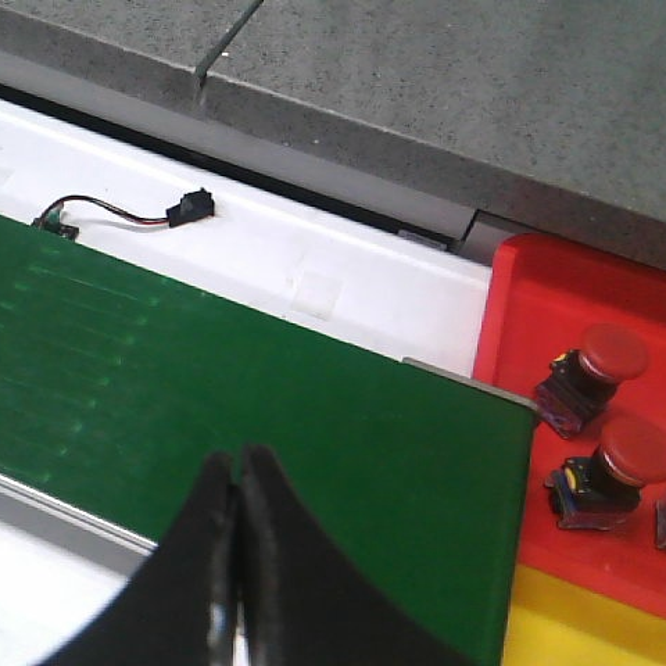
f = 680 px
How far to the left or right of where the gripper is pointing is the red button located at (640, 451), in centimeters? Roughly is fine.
20 cm right.
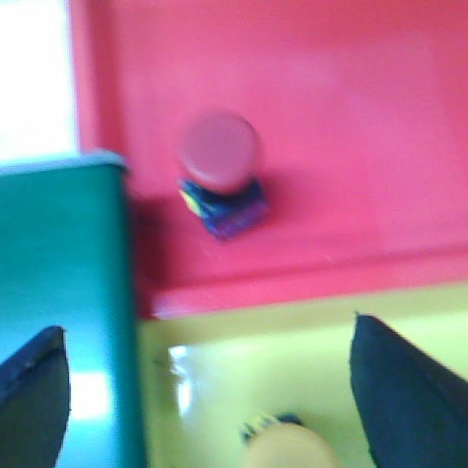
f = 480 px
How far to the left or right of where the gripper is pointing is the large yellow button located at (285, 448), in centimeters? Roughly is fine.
3 cm right.
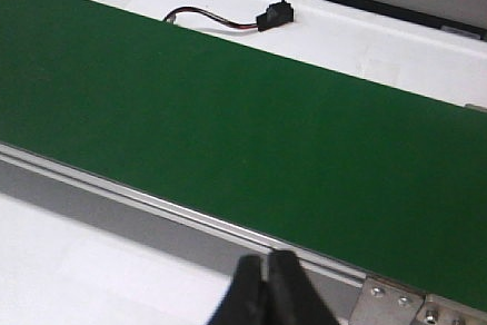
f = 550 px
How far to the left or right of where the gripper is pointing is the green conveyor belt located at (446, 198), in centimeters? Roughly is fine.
11 cm right.
